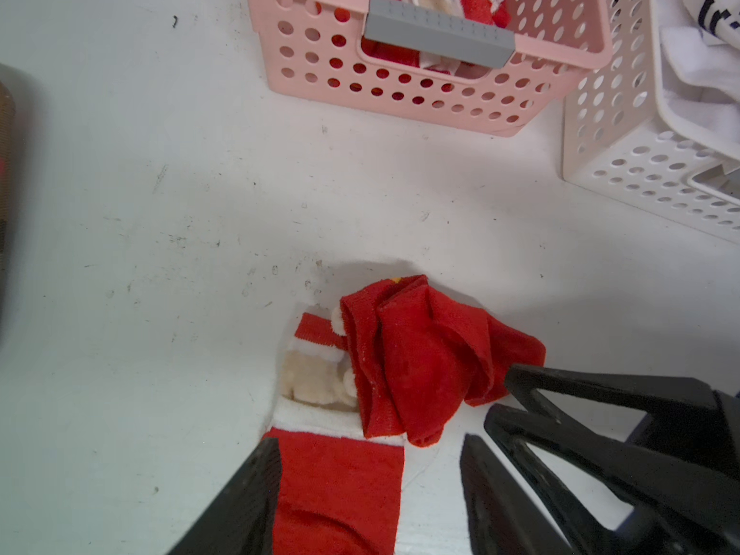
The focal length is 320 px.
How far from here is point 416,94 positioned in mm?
216

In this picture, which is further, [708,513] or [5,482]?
[5,482]

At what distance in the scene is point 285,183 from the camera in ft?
0.703

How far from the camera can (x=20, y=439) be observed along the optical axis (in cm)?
15.9

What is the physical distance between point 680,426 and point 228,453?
0.213 meters

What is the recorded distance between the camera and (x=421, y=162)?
0.783 ft

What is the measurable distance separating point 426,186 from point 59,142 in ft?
0.757

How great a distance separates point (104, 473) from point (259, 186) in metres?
0.166

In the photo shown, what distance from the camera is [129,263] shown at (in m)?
0.186

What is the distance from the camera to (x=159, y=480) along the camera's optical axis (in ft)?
0.546

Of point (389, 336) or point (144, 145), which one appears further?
point (144, 145)

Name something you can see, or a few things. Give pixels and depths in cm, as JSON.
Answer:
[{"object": "long Santa-face sock", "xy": [337, 485], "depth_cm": 17.8}]

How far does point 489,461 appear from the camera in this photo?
0.081 meters

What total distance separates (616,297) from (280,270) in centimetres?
25.0

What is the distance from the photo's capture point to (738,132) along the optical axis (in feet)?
0.754

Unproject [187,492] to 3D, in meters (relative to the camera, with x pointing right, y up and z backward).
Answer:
(-0.093, -0.103, -0.168)

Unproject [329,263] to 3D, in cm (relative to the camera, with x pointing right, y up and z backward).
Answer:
(-2.6, 0.9, -20.9)

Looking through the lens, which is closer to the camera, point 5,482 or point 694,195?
point 5,482
